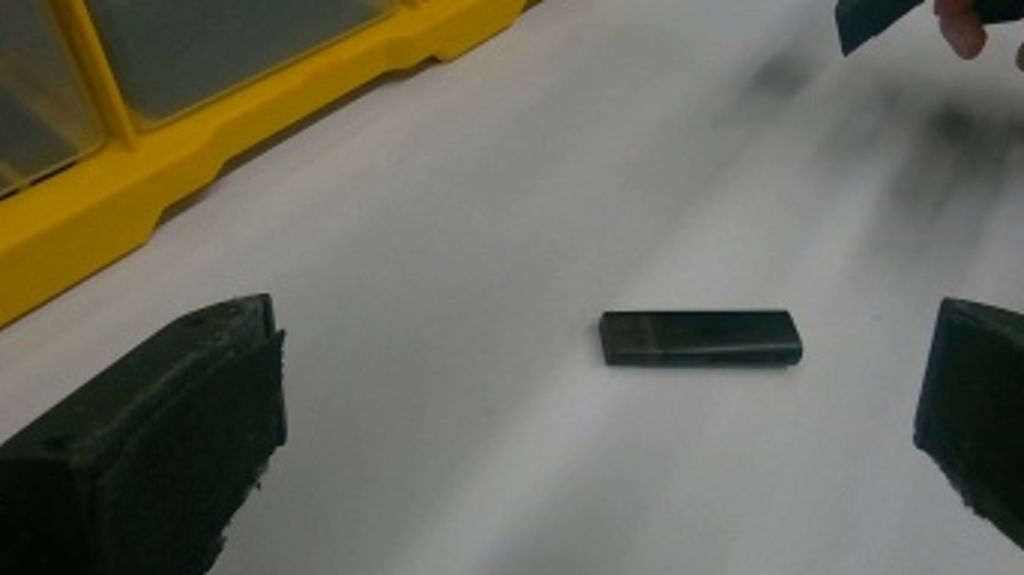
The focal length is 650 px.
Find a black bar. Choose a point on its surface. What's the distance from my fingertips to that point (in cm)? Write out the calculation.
Where the fingertips would meet: pixel (597, 319), depth ≈ 11.4 cm
Black bar: pixel (702, 336), depth ≈ 19.7 cm
Ahead = object depth - fingertip depth = 19.7 - 11.4 = 8.3 cm
Right of the fingertips ≈ 3.9 cm
Down from the fingertips ≈ 1.1 cm
Distance = √(ahead² + right² + down²) = √(8.3² + 3.9² + 1.1²) = 9.2 cm
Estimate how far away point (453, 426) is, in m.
0.176
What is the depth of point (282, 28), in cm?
21.0
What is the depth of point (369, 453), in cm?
16.8
